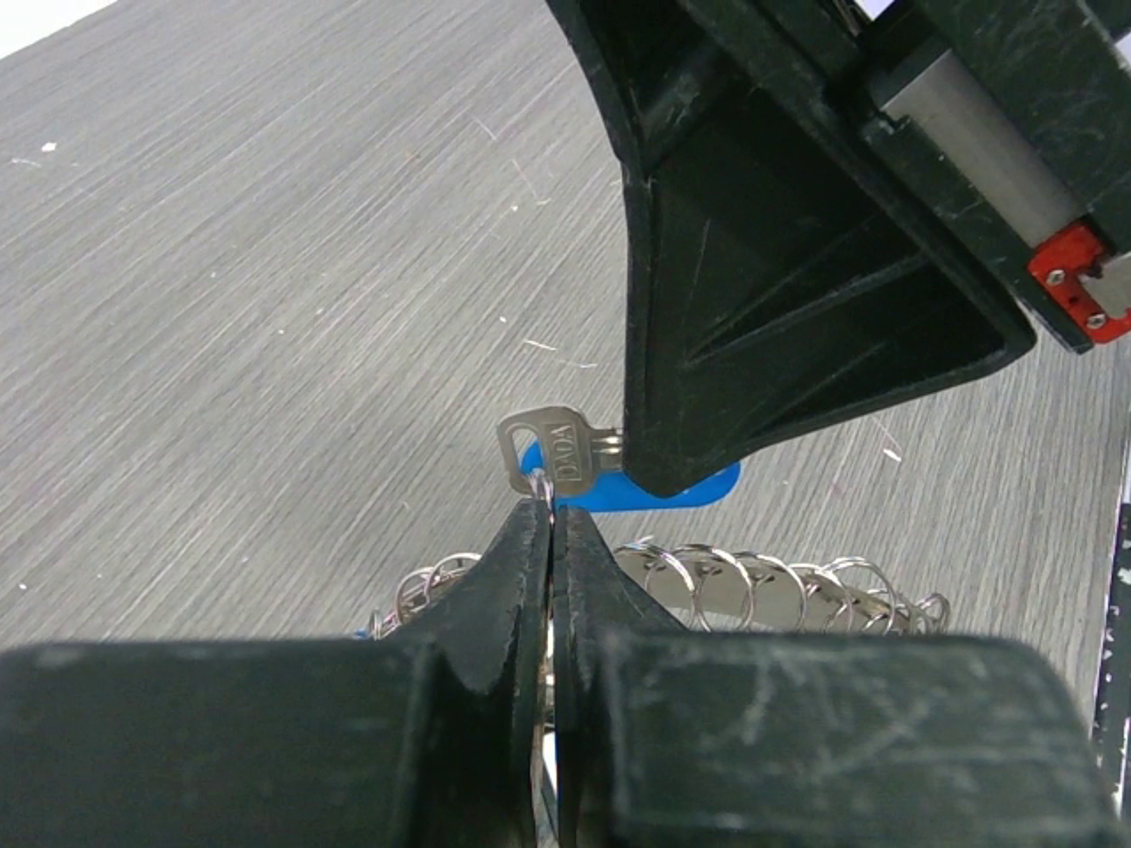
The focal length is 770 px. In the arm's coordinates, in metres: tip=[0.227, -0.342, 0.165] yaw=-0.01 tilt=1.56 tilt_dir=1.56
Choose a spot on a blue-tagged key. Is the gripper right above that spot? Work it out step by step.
Blue-tagged key: pixel (562, 451)
Where the gripper would land: (543, 752)
Gap right in the image ~ 0.003 m
Gap up in the image ~ 0.023 m
Image right, in the arm's axes = (cos(yaw), sin(yaw)) = (cos(-0.01), sin(-0.01)) = (1.000, -0.010)
Image up, in the arm's axes = (-sin(yaw), cos(yaw)) = (0.010, 1.000)
Move = gap right * image right + gap up * image up = 0.003 * (1.000, -0.010) + 0.023 * (0.010, 1.000) = (0.003, 0.023) m
New position = tip + move = (0.227, -0.342) + (0.003, 0.023) = (0.230, -0.319) m
Distance to move = sqrt(0.003**2 + 0.023**2) = 0.023 m
Lined up (within 0.02 m)? 0.023 >= 0.02, so no
